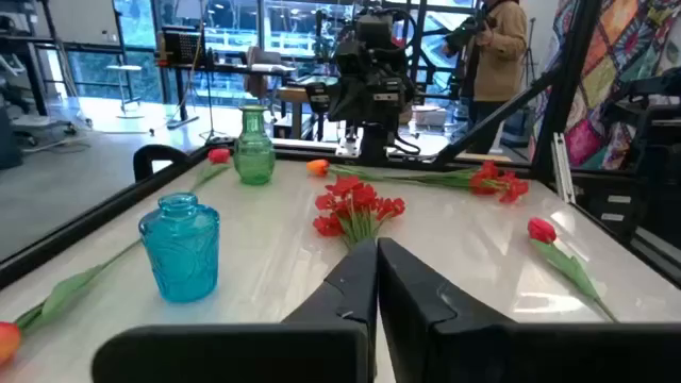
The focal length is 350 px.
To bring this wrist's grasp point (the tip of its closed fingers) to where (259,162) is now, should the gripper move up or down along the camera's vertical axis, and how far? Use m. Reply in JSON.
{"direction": "up", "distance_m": 0.075}

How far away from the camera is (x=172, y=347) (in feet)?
0.116

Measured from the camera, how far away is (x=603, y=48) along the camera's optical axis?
8.659ft

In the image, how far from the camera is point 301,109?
2075 mm

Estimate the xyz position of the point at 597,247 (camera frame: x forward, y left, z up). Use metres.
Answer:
(0.479, -0.356, -0.074)

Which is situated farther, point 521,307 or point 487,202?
point 487,202

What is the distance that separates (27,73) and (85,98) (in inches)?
45.38

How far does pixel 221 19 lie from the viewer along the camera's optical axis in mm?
4062

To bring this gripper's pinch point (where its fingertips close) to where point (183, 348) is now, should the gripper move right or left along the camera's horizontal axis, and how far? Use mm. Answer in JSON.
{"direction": "left", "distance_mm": 27}

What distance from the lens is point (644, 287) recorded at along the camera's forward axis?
39.6cm

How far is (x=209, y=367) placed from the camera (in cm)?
3.6

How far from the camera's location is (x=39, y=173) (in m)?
2.744

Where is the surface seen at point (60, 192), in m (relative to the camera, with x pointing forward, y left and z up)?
(2.460, 2.050, 0.021)

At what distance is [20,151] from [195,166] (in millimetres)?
3341

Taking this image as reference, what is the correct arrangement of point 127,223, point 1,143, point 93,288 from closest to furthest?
point 93,288, point 127,223, point 1,143

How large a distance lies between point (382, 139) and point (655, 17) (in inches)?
105.04

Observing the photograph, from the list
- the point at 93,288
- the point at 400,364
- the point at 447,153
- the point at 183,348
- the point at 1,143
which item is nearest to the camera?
the point at 183,348

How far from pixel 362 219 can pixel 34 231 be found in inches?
92.91

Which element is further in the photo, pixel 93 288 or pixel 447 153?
pixel 447 153

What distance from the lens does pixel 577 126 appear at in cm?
289.8

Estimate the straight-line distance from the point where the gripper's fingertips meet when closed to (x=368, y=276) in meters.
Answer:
0.032

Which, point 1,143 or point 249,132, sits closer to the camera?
point 249,132

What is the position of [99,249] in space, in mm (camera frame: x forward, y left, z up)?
(400, 286, -64)

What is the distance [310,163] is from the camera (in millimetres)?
683

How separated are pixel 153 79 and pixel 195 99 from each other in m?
0.724

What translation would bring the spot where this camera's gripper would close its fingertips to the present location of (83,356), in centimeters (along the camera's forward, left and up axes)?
(15.6, 21.3, -10.7)

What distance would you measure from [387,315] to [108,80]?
18.904 feet
